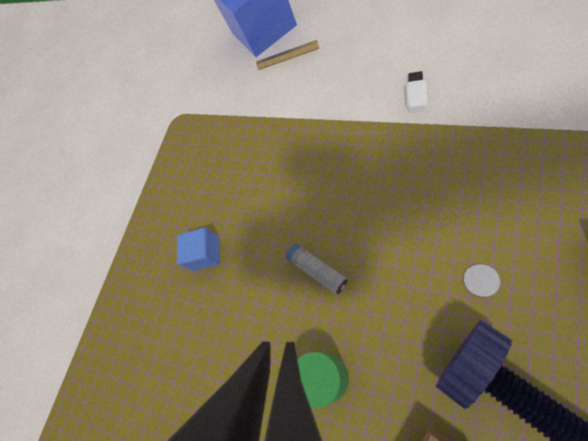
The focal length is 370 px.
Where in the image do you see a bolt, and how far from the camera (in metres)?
(505, 385), 0.200 metres

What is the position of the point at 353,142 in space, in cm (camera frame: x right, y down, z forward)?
(5.2, -6.8, 32.0)

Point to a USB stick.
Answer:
[416, 91]

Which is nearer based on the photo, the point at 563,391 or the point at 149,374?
the point at 563,391

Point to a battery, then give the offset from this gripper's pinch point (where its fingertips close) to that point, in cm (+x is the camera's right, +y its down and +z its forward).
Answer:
(316, 269), offset (2.3, -2.0, 12.1)

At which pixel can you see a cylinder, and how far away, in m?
[322,378], 0.226 m

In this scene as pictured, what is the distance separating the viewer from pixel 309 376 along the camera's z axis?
9.00 inches

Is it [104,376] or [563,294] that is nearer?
[563,294]

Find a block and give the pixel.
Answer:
(198, 250)

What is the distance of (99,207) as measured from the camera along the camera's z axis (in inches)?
15.17

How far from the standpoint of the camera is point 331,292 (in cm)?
27.8

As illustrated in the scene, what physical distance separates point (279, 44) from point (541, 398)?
374mm

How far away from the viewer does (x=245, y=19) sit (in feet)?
1.171

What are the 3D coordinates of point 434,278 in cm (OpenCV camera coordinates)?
(9.9, 4.1, 26.0)

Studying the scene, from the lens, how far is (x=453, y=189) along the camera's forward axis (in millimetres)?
278

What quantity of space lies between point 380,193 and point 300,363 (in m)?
0.144

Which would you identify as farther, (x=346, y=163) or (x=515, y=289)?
(x=346, y=163)

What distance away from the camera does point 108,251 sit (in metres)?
0.360

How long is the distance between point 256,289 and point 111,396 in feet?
0.488

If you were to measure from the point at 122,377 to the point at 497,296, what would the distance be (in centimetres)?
29.6

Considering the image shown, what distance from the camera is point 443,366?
0.239 metres

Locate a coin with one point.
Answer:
(482, 280)

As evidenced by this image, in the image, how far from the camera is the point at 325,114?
0.341m
